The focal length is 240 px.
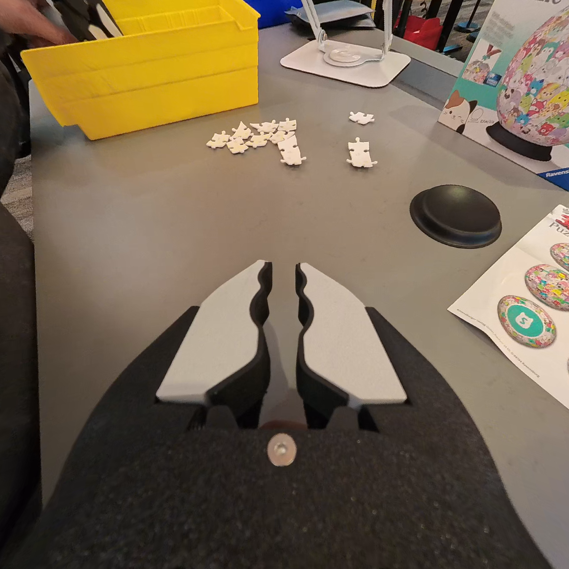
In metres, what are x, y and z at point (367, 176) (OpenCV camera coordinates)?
(0.105, -0.136, 0.300)

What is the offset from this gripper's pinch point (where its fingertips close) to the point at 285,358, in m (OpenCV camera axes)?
(0.001, 0.069, 0.045)

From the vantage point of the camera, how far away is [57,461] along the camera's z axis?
6.16 inches

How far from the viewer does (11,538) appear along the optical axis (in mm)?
147

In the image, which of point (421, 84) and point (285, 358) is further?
point (421, 84)

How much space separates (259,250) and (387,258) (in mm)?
128

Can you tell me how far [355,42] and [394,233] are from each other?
566mm

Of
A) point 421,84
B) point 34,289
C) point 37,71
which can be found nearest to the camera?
point 34,289

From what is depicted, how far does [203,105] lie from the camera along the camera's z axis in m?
0.371

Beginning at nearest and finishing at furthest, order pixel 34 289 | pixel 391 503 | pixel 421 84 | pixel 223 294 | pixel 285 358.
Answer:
pixel 391 503 → pixel 223 294 → pixel 285 358 → pixel 34 289 → pixel 421 84

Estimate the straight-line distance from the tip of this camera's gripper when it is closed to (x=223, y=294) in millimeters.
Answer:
52

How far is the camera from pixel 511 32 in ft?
0.846

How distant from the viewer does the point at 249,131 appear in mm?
354

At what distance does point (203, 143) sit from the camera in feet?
1.132

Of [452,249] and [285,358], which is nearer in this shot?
[285,358]

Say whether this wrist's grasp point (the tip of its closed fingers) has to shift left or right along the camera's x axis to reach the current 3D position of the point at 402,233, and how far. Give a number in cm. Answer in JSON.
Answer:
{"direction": "right", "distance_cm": 12.4}

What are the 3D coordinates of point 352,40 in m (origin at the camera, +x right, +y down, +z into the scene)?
(0.155, -0.553, 0.542)

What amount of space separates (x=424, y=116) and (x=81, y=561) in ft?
1.688

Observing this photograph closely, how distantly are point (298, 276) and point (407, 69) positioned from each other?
0.580m

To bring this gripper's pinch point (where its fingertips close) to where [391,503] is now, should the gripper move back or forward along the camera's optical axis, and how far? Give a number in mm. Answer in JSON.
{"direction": "back", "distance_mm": 101}

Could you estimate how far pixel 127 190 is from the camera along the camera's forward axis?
0.296 metres

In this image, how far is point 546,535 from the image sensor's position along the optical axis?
13.4 cm

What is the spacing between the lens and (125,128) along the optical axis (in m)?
0.355

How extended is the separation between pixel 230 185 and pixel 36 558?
0.307 m

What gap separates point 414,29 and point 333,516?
9.165ft

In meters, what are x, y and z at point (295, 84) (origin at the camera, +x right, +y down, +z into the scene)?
(0.020, -0.368, 0.439)

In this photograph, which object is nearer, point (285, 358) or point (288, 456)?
point (288, 456)
